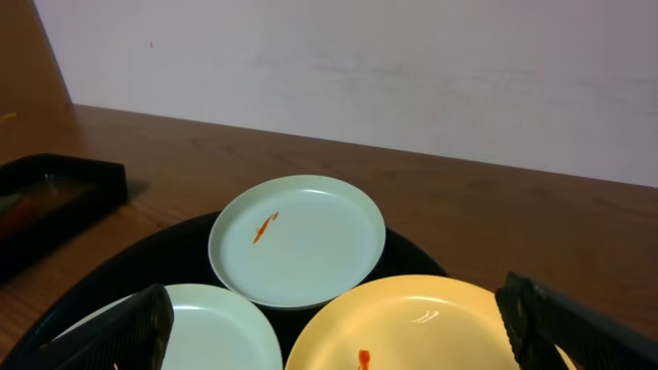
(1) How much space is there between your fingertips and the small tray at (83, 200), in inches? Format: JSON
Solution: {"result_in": 17.1}
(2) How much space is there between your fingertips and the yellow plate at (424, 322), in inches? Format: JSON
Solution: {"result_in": 8.2}
